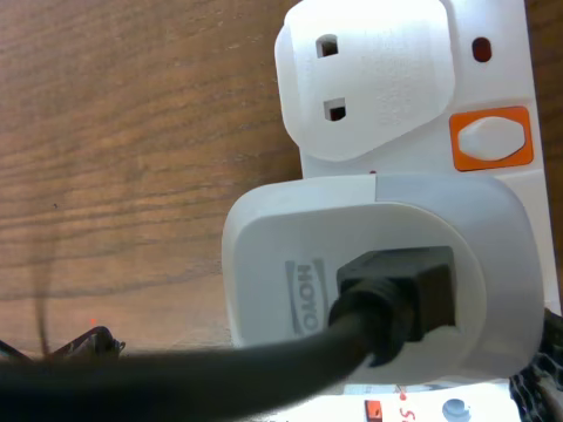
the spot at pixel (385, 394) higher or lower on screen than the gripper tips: lower
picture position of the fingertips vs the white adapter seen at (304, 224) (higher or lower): lower
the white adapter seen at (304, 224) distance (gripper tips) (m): 0.035
